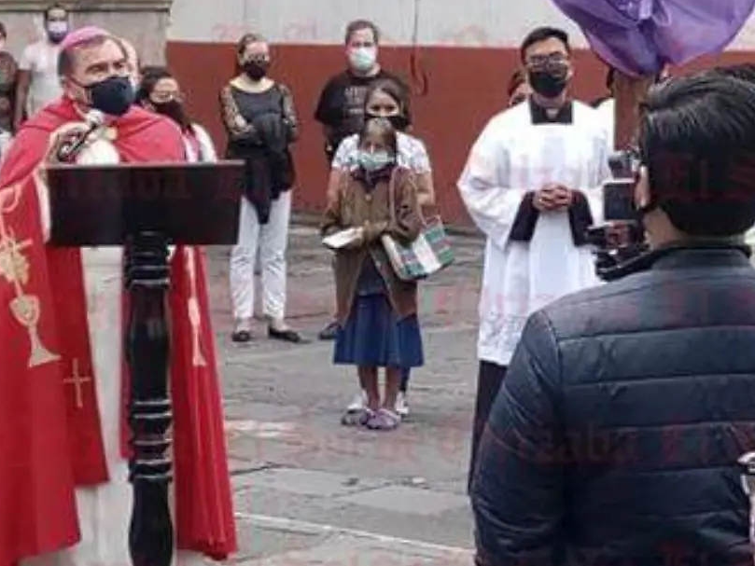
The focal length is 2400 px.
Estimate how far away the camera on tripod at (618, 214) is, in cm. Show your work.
Opposite edges: (611, 155), (622, 274)
Actual size ~ 23.8 cm
Size in the image = sqrt((622 - 611)**2 + (274 - 155)**2) = 120 px
Depth = focal length * actual size / size in the image = 2400 * 23.8 / 120 = 476.0 cm
